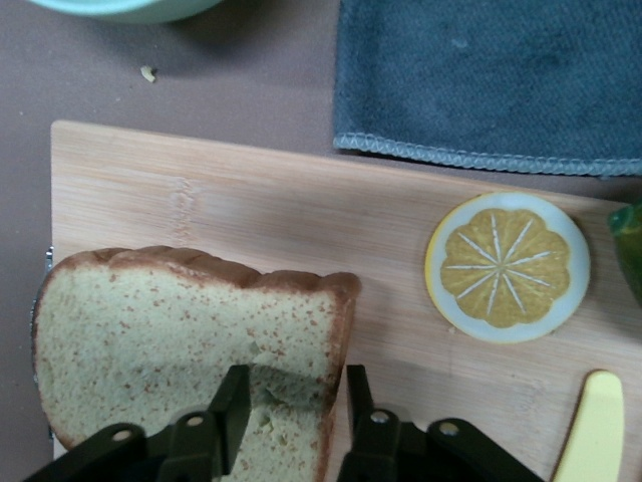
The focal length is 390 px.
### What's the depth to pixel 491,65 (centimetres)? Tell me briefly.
It's about 14.5 cm away.

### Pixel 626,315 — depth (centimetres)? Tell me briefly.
It's about 14.6 cm away.

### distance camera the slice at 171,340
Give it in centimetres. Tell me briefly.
Looks like 16.3 cm.

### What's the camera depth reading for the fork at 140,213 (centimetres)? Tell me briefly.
No fork in view, so I can't say.

